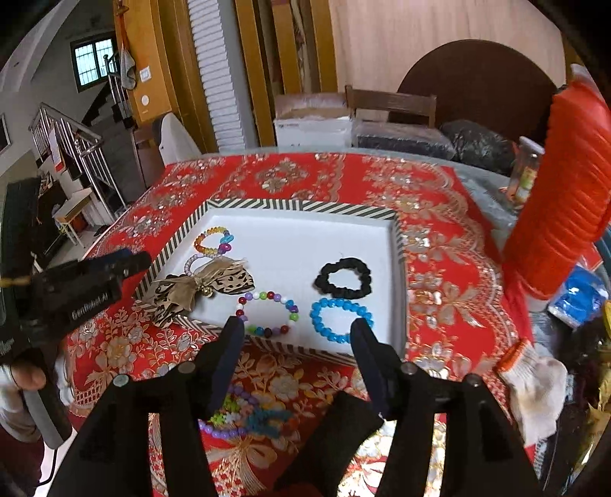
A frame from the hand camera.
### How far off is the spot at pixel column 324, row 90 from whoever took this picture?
Approx. 0.851 meters.

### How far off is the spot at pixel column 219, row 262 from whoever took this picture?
Approx. 0.284 meters.

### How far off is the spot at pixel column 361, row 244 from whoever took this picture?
Approx. 0.324 meters.

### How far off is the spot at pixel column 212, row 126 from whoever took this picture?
Approx. 1.106 meters.

